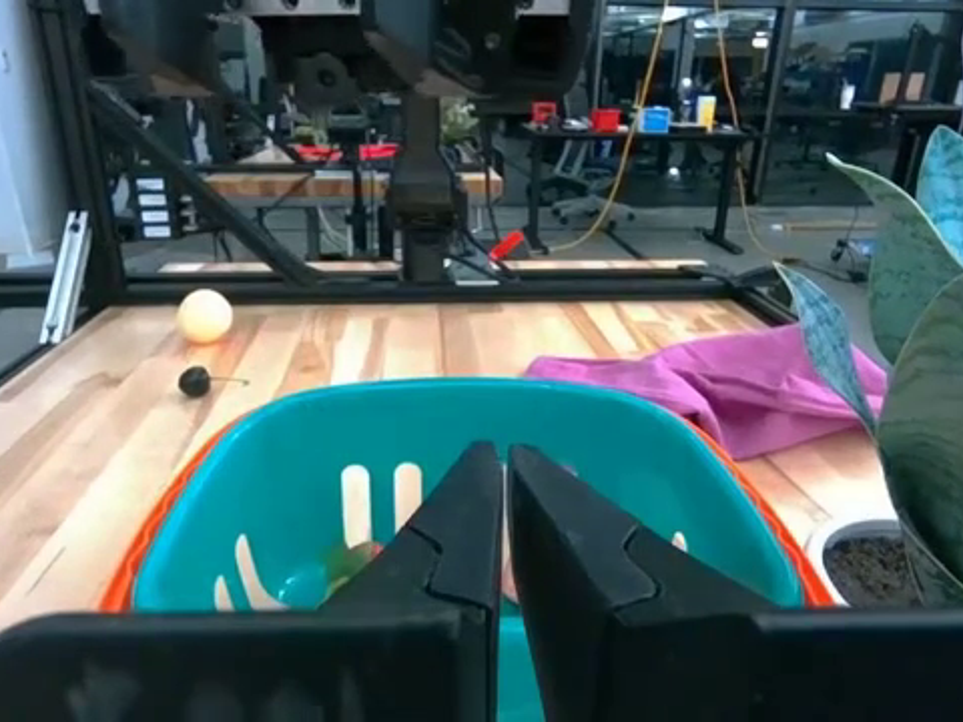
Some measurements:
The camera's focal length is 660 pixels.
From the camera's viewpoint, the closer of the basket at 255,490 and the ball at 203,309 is the basket.
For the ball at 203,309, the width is 5.0 centimeters.
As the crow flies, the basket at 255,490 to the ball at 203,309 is 37.6 centimeters.
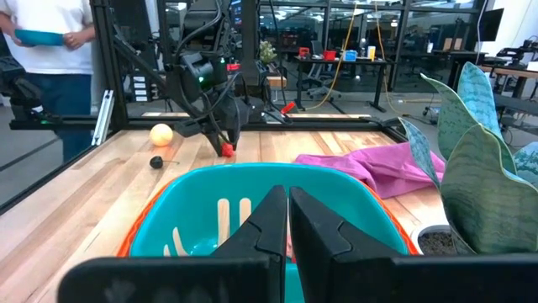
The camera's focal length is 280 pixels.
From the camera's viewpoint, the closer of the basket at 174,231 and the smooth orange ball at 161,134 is the basket.
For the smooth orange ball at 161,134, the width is 5.0 centimeters.
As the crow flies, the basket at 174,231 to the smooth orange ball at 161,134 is 38.7 centimeters.
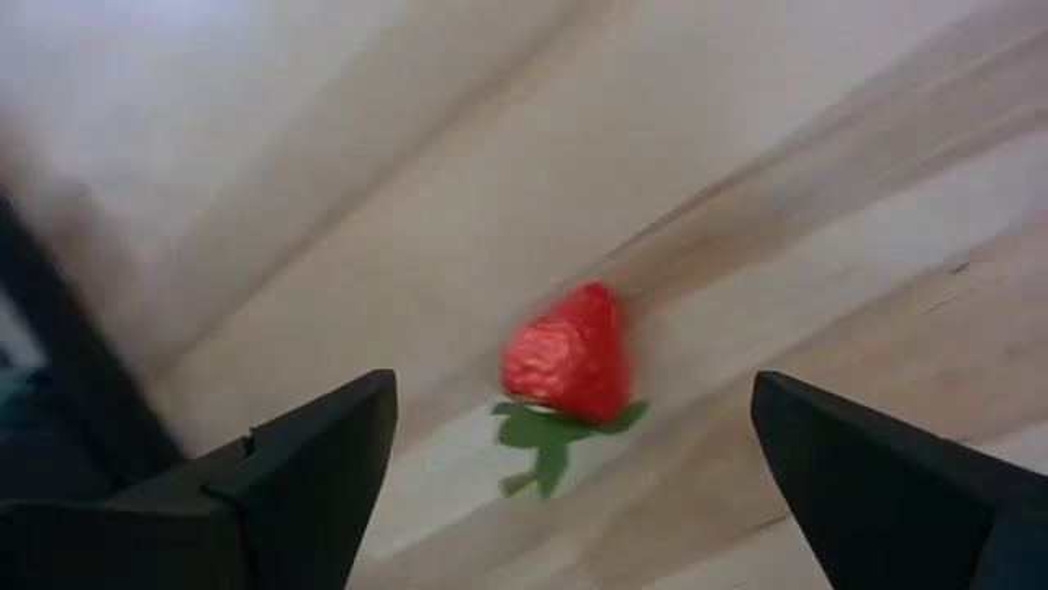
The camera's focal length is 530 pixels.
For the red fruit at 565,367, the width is 3.2 centimeters.
